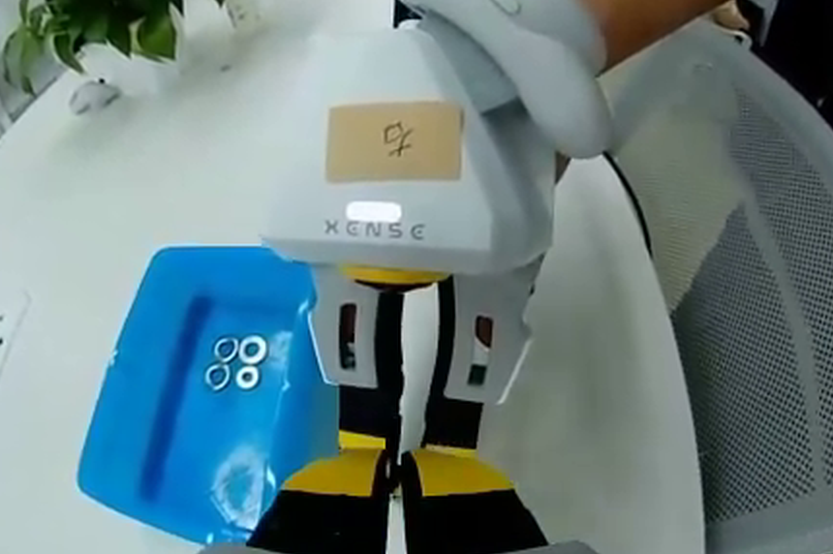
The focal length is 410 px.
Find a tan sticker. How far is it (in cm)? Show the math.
Pixel: (378, 142)
Opposite edges: (328, 141), (460, 141)
Size in the image = 460 − 328 = 132 px
Real size ≈ 2.5 cm
Depth = focal length × real size / size in the image = 410 × 2.5 / 132 = 7.8 cm
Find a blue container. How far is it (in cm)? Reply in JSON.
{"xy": [188, 458], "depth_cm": 20.7}
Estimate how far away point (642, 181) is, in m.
0.360
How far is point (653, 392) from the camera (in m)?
0.212
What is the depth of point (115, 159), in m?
0.422
